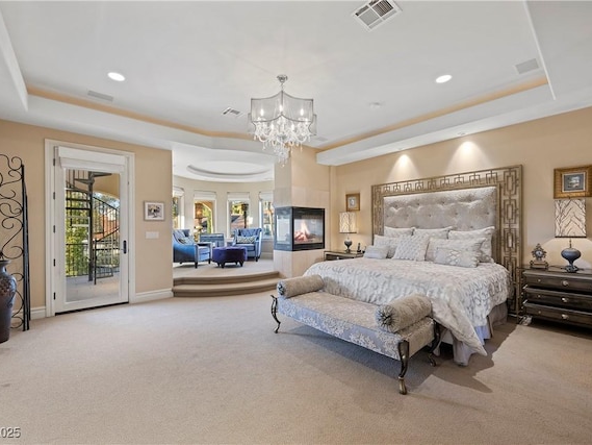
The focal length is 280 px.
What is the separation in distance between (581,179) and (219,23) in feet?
15.5

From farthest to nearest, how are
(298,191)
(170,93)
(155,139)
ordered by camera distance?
(298,191)
(155,139)
(170,93)

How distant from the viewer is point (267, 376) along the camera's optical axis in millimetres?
2547

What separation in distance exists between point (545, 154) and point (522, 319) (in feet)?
7.64

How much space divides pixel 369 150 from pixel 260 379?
4693 millimetres

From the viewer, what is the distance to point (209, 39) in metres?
2.79

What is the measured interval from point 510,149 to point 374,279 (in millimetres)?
3092

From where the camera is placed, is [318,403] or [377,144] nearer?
[318,403]

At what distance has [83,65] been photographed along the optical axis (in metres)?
3.23

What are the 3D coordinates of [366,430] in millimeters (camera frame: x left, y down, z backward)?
(-469, 1381, -1877)

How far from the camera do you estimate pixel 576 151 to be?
3.76 metres

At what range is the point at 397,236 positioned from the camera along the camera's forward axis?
210 inches

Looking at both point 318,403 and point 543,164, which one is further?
point 543,164

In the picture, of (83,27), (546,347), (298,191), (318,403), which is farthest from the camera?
(298,191)

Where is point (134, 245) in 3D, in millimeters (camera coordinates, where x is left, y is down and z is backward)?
(2904, 414, -5074)

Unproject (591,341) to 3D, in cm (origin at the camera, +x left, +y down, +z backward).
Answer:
(-333, 134, -321)

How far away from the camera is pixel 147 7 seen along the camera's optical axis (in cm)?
237

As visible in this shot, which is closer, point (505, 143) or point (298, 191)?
point (505, 143)

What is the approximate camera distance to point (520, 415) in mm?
2014

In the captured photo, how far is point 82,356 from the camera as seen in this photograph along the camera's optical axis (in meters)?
2.94

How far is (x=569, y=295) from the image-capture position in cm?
338

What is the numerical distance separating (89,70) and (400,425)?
4.69 meters

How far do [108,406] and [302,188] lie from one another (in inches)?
200
